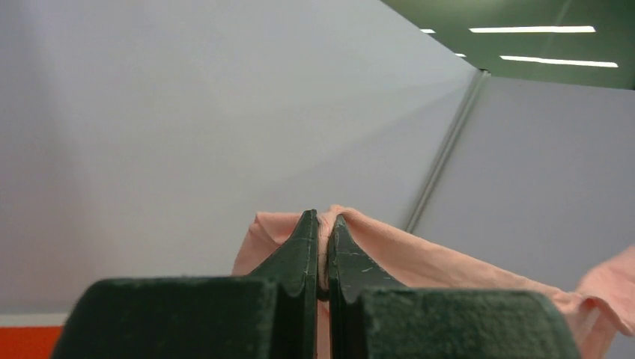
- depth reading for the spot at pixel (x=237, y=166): 80.7 centimetres.
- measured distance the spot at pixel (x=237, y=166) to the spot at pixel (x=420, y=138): 60.6 centimetres.
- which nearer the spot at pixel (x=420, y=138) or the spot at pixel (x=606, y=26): The spot at pixel (x=420, y=138).
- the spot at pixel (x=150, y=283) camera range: 3.4 centimetres.
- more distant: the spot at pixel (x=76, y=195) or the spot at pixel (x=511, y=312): The spot at pixel (x=76, y=195).
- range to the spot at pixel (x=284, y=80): 78.3 centimetres.
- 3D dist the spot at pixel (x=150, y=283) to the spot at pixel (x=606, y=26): 281.1 centimetres.
